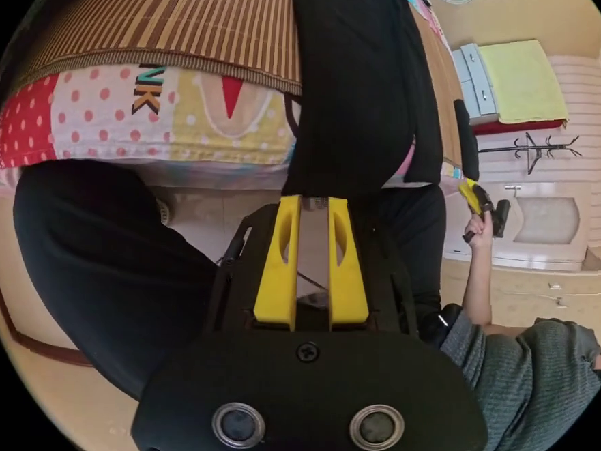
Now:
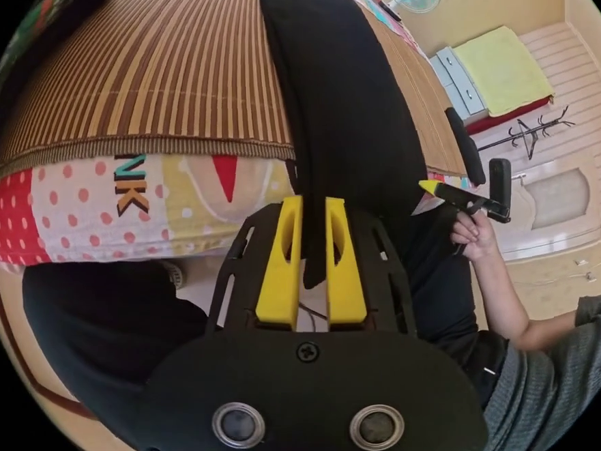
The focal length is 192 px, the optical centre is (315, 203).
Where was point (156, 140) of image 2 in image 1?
[178, 56]
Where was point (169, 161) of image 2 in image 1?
[185, 74]
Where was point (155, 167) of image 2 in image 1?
[172, 77]
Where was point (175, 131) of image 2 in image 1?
[195, 51]
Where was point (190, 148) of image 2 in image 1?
[205, 66]
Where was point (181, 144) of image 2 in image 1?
[199, 62]
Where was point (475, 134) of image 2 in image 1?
[481, 135]
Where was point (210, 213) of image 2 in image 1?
[210, 124]
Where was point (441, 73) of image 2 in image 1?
[460, 67]
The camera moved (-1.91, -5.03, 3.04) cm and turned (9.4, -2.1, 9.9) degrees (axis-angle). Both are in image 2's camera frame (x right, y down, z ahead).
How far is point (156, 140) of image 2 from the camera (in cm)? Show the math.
In image 1: (178, 56)
Lens distortion: too large to triangulate
Depth by eye: about 14.1 cm
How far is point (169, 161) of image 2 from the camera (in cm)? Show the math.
In image 1: (185, 74)
Lens distortion: too large to triangulate
Depth by eye: about 15.4 cm
